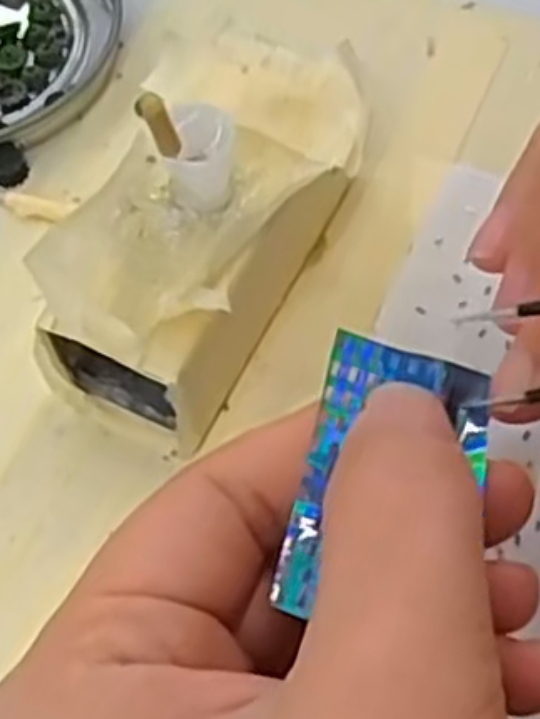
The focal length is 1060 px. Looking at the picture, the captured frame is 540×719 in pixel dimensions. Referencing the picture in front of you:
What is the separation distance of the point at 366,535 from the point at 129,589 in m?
0.037

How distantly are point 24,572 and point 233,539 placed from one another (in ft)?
0.215

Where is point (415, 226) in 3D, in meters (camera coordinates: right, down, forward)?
(0.033, -0.030, 0.235)

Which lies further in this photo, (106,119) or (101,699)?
(106,119)

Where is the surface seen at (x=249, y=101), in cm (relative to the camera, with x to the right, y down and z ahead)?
(-0.4, -5.2, 21.1)

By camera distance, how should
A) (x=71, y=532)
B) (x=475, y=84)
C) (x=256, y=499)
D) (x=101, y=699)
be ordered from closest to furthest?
(x=101, y=699), (x=256, y=499), (x=71, y=532), (x=475, y=84)

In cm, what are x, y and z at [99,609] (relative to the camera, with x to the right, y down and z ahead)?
(-2.3, 3.3, 14.2)

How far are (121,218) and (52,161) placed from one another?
0.058 metres

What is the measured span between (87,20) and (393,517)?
0.187 meters

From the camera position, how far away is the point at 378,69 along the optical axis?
260mm

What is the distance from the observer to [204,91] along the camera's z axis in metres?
0.215

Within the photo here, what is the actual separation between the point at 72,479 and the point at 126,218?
5.3 cm

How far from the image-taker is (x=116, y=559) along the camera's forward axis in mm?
149

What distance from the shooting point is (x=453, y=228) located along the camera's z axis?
0.765 ft

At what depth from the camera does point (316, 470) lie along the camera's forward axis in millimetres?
160

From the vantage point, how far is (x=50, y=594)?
0.662ft

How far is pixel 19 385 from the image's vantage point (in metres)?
0.222

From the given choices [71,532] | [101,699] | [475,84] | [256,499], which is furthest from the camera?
[475,84]

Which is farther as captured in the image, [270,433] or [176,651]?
[270,433]

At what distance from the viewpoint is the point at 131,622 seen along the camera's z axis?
0.461 ft

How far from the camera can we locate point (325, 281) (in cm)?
23.0

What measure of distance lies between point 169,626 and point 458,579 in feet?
0.136

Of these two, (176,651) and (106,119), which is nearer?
(176,651)
